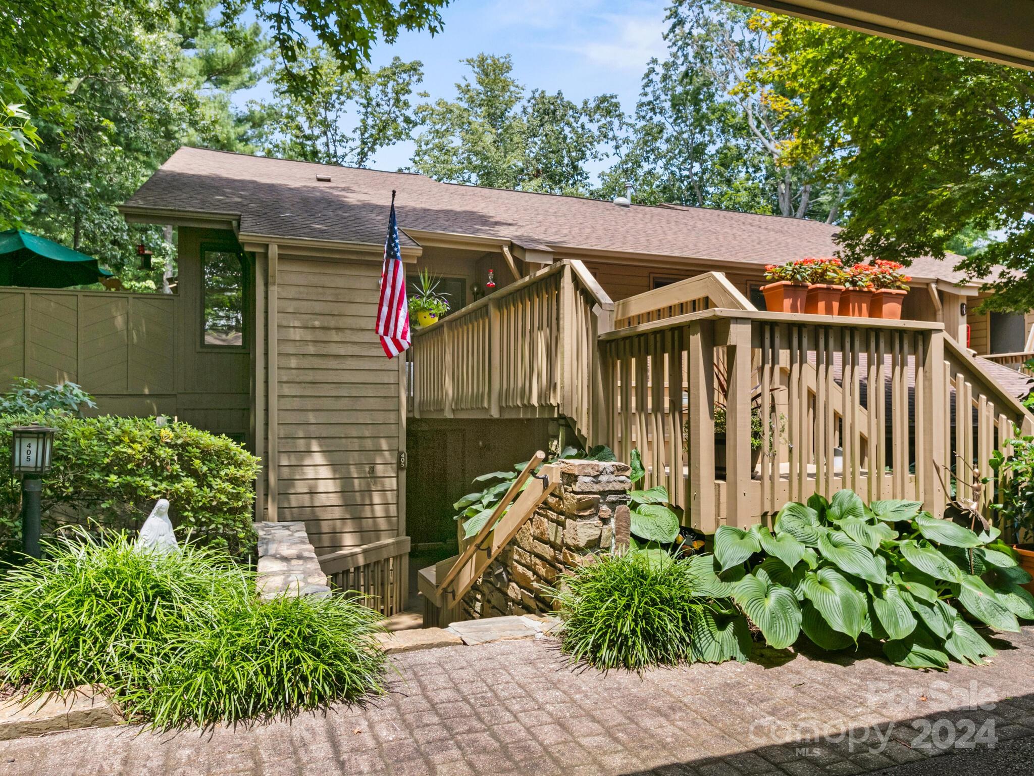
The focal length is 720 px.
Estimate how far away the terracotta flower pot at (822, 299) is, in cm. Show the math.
Edge pixels: (806, 298), (840, 298)
Actual span ≈ 24.0 cm
Apparent span = 840 - 806 = 34 px
Distance = focal length * actual span / apparent span = 720 * 24.0 / 34 = 508.2 cm
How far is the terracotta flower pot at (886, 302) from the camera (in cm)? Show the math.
Edge pixels: (870, 316), (906, 290)
Actual span ≈ 32.8 cm
Apparent span = sqrt((906 - 870)^2 + (316 - 290)^2) = 44 px
Distance = focal length * actual span / apparent span = 720 * 32.8 / 44 = 536.7 cm
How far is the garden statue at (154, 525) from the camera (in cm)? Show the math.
Edge pixels: (160, 498), (160, 552)
Actual span ≈ 32.4 cm
Apparent span = 552 - 498 = 54 px
Distance = focal length * actual span / apparent span = 720 * 32.4 / 54 = 432.0 cm
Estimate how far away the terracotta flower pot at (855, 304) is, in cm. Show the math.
Edge pixels: (839, 302), (871, 302)
Actual span ≈ 22.6 cm
Apparent span = 871 - 839 = 32 px
Distance = focal length * actual span / apparent span = 720 * 22.6 / 32 = 508.5 cm
